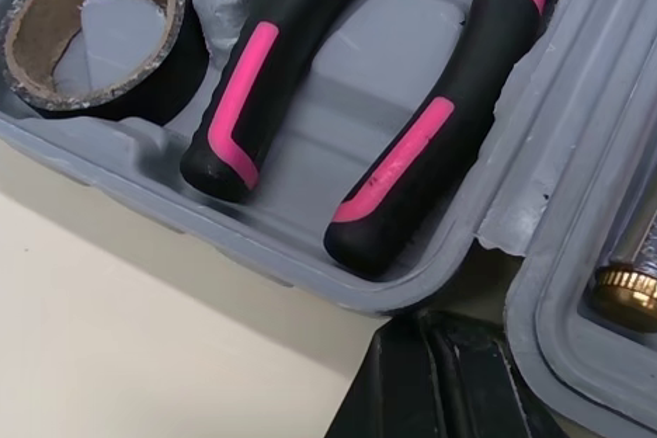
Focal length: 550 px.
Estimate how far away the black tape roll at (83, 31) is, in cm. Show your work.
True span ≈ 4.2 cm
Edge pixels: (1, 27), (202, 39)
Apparent span = √((202 - 1)² + (39 - 27)²) = 201 px
Distance = focal length · true span / apparent span = 550 · 4.2 / 201 = 11.5 cm
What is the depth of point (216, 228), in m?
0.090
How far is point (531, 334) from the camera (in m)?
0.073
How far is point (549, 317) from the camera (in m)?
0.072
